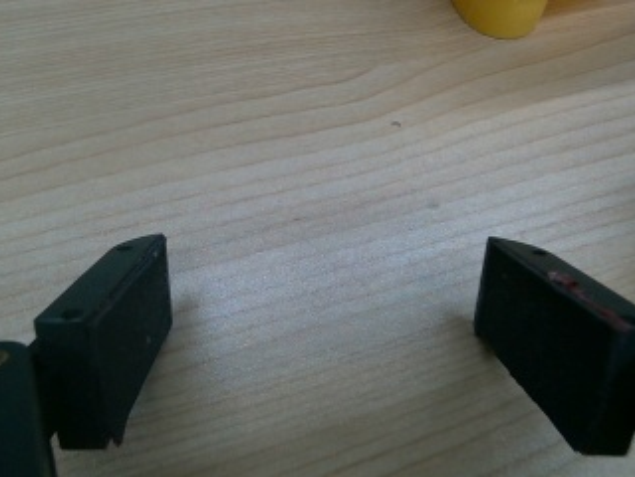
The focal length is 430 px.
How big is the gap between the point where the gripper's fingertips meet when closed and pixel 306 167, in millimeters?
31

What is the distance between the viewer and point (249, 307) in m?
0.104

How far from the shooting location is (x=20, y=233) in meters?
0.108

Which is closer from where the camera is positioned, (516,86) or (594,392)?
(594,392)

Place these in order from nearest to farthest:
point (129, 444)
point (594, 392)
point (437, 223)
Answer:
1. point (594, 392)
2. point (129, 444)
3. point (437, 223)

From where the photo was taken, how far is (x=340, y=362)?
0.099 metres

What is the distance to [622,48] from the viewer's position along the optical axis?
16.2cm

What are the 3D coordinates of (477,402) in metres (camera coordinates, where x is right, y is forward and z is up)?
(0.035, 0.098, -0.036)

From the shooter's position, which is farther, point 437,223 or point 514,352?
point 437,223

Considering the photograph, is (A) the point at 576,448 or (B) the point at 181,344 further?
(B) the point at 181,344

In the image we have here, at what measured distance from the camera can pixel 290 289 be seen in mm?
107

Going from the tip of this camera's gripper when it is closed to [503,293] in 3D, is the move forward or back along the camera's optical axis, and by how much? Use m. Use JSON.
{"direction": "back", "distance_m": 0.029}

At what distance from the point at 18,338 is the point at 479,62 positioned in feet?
0.533

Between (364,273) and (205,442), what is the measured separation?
0.054 meters

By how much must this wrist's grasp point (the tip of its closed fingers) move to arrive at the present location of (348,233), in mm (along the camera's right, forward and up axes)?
(8, 2, 9)

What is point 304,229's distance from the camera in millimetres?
116

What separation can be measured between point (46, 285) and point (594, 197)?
0.492 ft

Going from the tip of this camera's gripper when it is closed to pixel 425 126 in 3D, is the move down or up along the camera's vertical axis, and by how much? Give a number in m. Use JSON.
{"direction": "up", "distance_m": 0.042}

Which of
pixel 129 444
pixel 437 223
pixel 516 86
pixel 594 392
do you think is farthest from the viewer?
pixel 516 86

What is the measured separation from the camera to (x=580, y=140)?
13.9 cm

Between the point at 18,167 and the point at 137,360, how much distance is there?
0.275ft

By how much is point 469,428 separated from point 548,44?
13.7 centimetres

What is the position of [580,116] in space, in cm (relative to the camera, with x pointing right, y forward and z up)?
(8.3, 14.4, 3.9)

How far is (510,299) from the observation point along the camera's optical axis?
0.083 meters

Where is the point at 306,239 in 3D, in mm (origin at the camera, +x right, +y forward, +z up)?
(-3, 114, 0)

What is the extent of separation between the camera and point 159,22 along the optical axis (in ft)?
0.504
